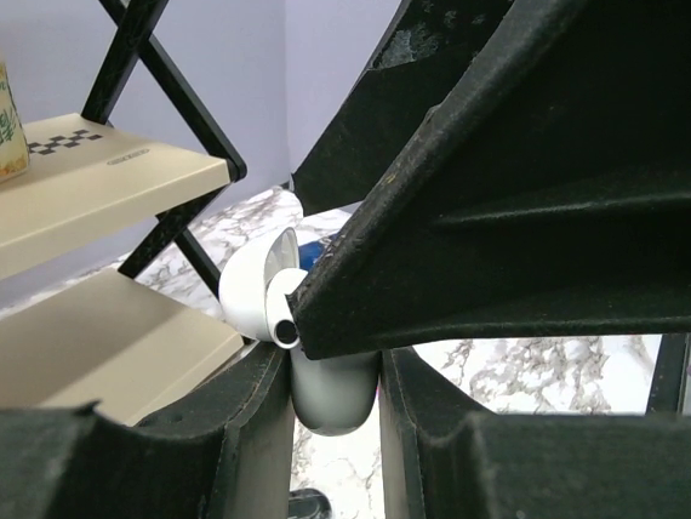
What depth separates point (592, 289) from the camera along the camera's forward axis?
0.09 meters

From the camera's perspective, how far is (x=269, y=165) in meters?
0.94

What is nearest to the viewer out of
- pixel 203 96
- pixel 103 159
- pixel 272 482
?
pixel 272 482

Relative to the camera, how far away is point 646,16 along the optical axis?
0.06 meters

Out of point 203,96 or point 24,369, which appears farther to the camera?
point 203,96

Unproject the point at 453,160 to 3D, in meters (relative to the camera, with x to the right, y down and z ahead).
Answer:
(0.017, -0.015, 0.074)

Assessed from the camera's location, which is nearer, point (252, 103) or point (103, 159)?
point (103, 159)

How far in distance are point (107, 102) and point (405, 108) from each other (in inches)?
18.22

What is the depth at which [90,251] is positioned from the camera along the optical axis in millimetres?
674

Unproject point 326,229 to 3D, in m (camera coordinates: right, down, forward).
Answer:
(-0.032, -0.051, 0.817)

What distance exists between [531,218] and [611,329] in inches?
0.99

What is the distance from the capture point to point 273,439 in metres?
0.10

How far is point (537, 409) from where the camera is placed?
1.621ft

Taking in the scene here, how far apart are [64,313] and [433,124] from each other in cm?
60.6

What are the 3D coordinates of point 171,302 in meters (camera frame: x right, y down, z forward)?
(-0.211, 0.052, 0.582)

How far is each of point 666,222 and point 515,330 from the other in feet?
0.10

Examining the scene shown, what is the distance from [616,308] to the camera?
3.18 inches

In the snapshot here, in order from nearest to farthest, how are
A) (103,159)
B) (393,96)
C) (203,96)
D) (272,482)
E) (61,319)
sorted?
1. (272,482)
2. (393,96)
3. (103,159)
4. (61,319)
5. (203,96)

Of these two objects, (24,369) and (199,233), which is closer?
(24,369)

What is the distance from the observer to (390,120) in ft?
0.50

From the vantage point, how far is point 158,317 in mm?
560

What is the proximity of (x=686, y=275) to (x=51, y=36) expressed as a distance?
2.237ft

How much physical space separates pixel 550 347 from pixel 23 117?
0.69 m
